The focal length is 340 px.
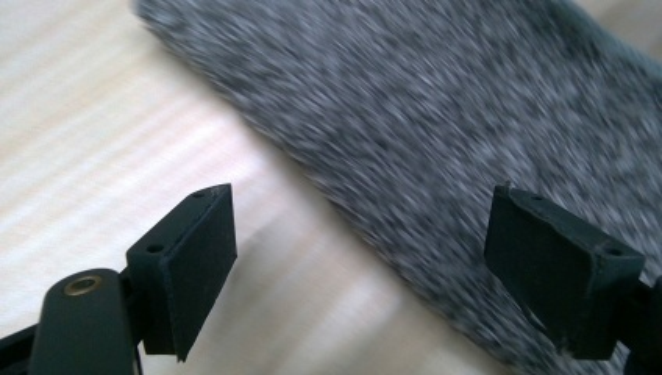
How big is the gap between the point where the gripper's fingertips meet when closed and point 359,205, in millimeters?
2

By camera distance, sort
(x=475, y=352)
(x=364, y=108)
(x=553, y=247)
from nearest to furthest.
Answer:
(x=553, y=247) → (x=475, y=352) → (x=364, y=108)

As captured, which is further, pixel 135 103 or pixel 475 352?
pixel 135 103

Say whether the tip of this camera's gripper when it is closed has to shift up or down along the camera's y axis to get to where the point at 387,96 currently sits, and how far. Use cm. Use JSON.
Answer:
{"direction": "up", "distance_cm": 4.2}

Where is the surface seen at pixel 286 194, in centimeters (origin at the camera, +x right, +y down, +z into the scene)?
(-1.6, 0.2, 11.9)

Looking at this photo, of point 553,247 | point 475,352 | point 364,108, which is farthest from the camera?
point 364,108

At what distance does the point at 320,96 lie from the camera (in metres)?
0.129

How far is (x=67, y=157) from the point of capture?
0.119 meters

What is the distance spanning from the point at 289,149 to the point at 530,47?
0.101 meters

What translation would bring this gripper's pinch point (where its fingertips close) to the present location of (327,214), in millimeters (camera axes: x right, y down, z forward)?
(-11, 2, 4)

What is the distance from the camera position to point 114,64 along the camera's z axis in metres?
0.136

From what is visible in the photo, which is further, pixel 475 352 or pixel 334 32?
pixel 334 32

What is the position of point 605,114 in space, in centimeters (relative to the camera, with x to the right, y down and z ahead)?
(9.7, -2.6, 11.9)

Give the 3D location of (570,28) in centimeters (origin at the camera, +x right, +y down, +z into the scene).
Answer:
(9.4, -6.2, 13.2)

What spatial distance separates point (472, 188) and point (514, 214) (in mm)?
22

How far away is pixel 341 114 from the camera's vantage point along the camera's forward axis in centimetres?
12.6

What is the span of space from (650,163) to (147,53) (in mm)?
190

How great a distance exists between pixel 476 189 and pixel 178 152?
102 millimetres

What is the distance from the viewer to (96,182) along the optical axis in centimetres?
11.6

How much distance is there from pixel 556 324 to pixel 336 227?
66 millimetres

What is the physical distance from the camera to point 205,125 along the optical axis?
12.8 cm

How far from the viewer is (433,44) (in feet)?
0.422

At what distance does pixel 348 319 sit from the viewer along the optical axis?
104 millimetres

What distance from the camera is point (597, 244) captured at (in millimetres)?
65

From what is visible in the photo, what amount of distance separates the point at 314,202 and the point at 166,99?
72 millimetres

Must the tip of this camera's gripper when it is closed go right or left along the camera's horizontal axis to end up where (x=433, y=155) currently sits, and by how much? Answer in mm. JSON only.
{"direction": "right", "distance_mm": 23}
